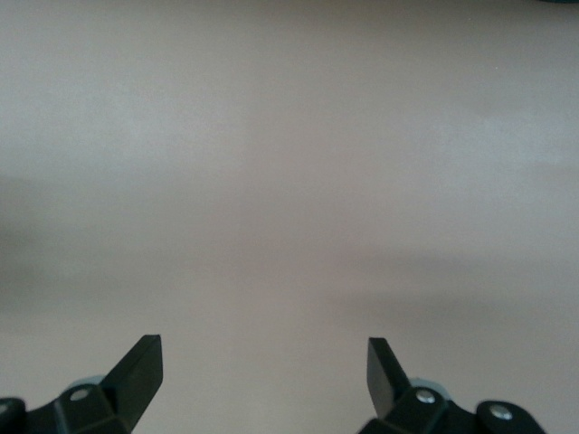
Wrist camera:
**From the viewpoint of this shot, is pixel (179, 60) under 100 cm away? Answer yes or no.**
Yes

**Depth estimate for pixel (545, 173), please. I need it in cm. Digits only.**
53.1

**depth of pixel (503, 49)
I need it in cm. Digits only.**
51.2

